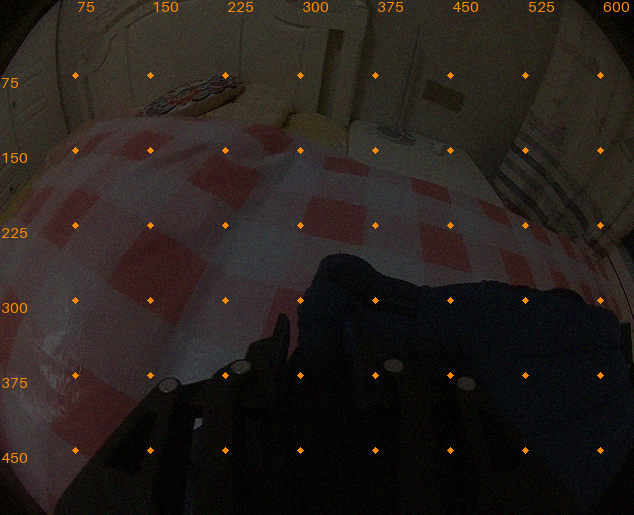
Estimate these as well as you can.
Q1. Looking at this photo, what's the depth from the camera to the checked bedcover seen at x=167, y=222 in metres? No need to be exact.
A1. 0.16m

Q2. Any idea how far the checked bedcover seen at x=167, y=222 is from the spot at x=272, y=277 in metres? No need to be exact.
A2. 0.09m

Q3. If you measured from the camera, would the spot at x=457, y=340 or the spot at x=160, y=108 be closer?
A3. the spot at x=457, y=340

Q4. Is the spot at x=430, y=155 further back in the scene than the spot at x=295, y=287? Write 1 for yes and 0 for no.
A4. 1

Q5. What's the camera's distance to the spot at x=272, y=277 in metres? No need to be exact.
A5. 0.18m

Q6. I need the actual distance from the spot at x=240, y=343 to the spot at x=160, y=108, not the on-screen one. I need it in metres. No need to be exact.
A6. 0.74m

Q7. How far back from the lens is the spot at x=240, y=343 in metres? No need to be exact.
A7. 0.14m

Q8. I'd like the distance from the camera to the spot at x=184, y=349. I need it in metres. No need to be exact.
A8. 0.13m

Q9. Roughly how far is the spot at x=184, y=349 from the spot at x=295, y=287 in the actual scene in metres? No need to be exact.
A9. 0.09m

